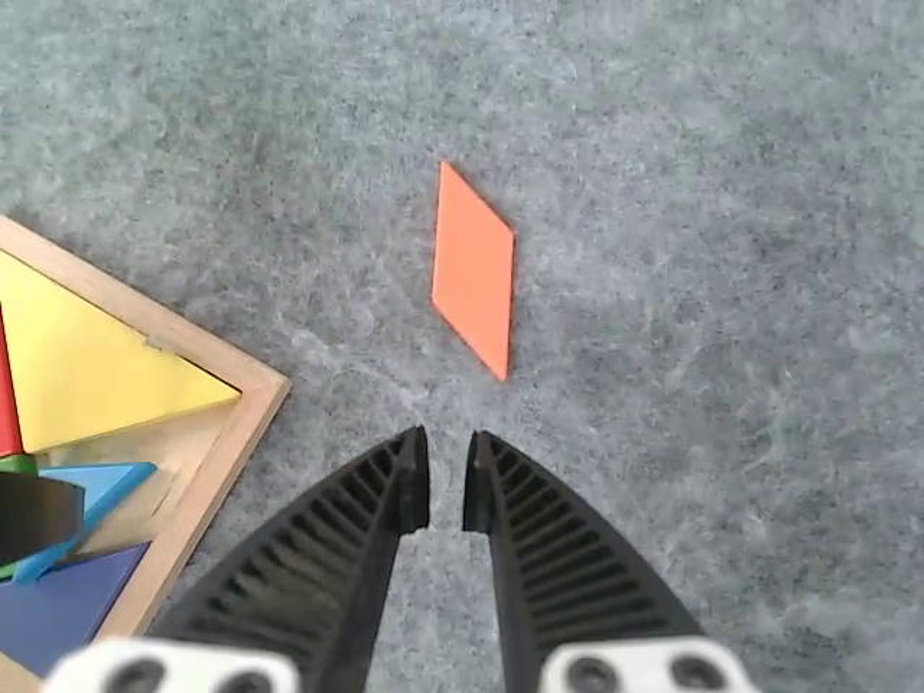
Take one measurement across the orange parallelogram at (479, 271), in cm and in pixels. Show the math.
Physical span ~ 2.7 cm
Edges: (432, 269), (514, 273)
Apparent span = sqrt((514 - 432)**2 + (273 - 269)**2) = 82 px
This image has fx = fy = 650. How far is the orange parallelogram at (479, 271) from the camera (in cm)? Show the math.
Depth = focal length * physical span / apparent span = 650 * 2.7 / 82 = 21.4 cm
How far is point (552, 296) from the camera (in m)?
0.217
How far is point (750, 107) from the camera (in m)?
0.227
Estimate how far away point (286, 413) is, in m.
0.212
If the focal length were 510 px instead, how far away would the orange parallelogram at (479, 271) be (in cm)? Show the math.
Depth = focal length * physical span / apparent span = 510 * 2.7 / 82 = 16.8 cm
